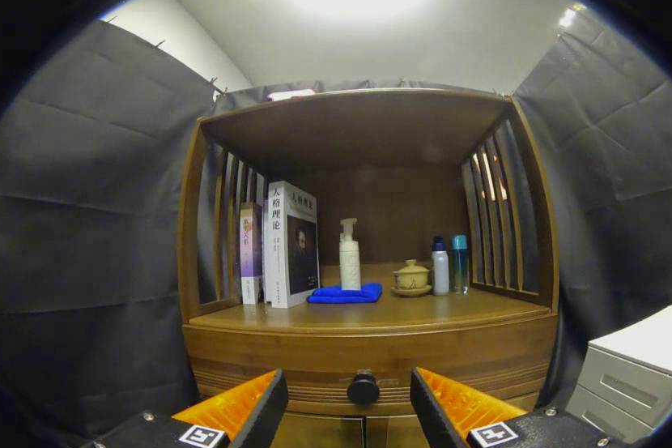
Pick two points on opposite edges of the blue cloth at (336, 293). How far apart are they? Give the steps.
Actual size ≈ 13.7 cm
Edges: (311, 294), (381, 292)
Size in the image = √((381 - 311)² + (294 - 292)²) = 70 px
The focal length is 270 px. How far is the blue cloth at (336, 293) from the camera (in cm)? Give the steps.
Distance from the camera = focal length · actual size / size in the image = 270 · 13.7 / 70 = 52.8 cm
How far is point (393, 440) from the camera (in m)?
0.28
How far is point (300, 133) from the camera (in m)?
0.45
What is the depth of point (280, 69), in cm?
163.4
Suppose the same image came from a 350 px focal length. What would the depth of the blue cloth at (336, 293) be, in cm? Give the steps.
Distance from the camera = focal length · actual size / size in the image = 350 · 13.7 / 70 = 68.5 cm
